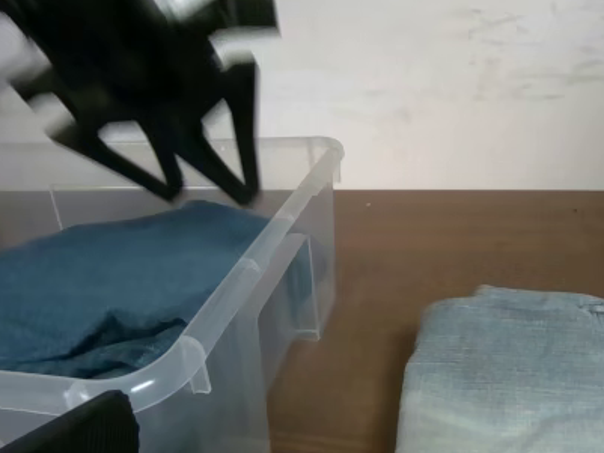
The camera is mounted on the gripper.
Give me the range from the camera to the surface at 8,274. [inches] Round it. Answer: Approx. 16 inches.
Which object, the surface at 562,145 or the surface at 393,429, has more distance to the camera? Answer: The surface at 562,145.
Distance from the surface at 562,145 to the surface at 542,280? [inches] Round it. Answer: Approx. 8 inches.
